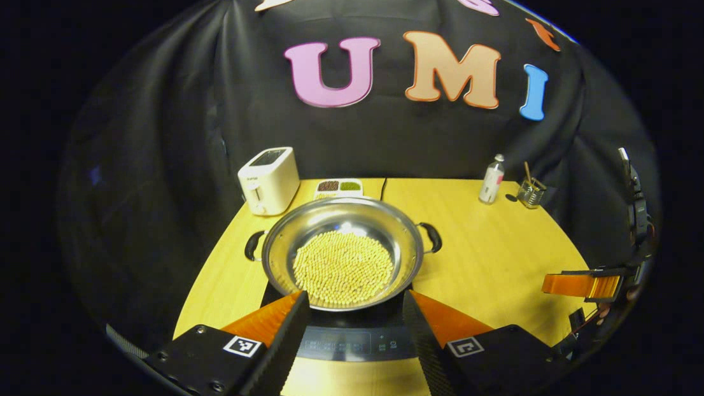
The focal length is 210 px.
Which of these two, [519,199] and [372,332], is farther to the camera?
[519,199]

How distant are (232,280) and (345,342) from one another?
1.005 ft

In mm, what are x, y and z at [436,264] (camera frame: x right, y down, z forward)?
(184, 163, 395)

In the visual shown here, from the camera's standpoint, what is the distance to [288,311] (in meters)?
0.105

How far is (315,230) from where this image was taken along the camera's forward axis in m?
0.420

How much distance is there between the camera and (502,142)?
591 mm

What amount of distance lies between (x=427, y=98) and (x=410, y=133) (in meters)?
0.148

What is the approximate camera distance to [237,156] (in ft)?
2.310

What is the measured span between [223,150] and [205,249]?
0.449 meters

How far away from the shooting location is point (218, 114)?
1.906ft

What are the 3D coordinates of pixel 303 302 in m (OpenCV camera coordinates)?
(-0.035, 0.084, 0.124)

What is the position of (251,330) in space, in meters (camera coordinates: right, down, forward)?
(-0.054, 0.078, 0.076)

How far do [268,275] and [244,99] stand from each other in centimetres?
65.4

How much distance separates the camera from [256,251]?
46.1 cm

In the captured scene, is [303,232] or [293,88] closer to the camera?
[303,232]

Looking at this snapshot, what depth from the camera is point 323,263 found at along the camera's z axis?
0.363 metres

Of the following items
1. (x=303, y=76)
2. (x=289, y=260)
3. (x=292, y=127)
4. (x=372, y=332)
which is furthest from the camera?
(x=292, y=127)

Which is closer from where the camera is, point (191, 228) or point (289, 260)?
point (289, 260)

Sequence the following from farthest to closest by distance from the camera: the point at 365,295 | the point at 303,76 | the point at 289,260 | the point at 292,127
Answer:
1. the point at 292,127
2. the point at 303,76
3. the point at 289,260
4. the point at 365,295

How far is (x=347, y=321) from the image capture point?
10.58 inches

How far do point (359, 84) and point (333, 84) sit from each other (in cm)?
8.0

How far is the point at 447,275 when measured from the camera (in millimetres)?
365

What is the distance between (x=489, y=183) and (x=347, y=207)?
0.456 m
